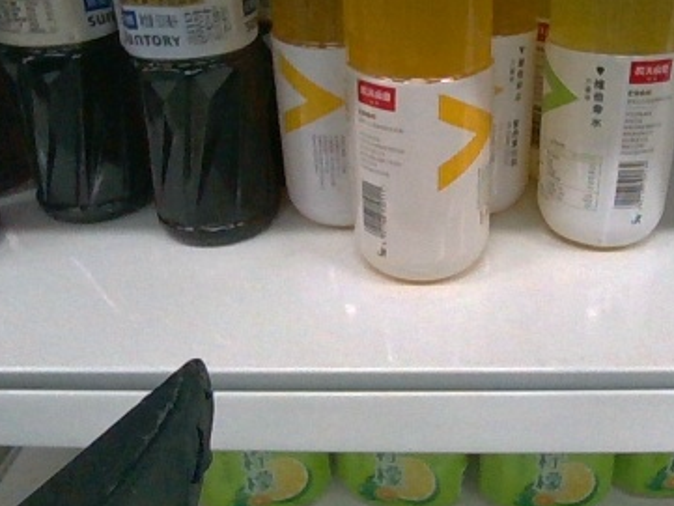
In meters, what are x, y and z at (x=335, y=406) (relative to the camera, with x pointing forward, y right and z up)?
(0.313, 0.000, -0.063)

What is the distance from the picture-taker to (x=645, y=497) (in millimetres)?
528

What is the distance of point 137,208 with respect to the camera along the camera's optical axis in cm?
43.7

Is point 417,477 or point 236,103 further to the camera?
point 417,477

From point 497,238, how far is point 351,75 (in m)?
0.123

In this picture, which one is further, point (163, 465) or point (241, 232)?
point (241, 232)

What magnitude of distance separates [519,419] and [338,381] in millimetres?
77

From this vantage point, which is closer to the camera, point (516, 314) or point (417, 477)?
point (516, 314)

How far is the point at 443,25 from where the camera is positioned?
0.290m

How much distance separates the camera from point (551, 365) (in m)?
0.304

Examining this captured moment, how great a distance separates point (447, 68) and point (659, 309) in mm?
148

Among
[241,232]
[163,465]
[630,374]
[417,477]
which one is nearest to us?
[163,465]

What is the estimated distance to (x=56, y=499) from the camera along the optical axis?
0.080 metres

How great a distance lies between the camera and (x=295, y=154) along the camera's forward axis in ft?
1.253

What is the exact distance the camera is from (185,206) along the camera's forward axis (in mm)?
388

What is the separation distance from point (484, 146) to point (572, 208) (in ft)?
0.217

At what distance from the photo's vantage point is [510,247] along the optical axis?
375 millimetres

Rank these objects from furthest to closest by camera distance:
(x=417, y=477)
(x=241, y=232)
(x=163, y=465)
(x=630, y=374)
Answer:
1. (x=417, y=477)
2. (x=241, y=232)
3. (x=630, y=374)
4. (x=163, y=465)

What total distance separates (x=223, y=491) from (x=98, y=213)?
0.224m

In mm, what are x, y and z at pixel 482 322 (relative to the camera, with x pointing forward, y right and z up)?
(331, 66, -31)

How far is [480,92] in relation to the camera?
0.309 metres

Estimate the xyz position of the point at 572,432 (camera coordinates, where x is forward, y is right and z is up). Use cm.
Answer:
(30.4, 9.8, -7.5)

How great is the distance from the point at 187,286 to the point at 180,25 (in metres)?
0.122
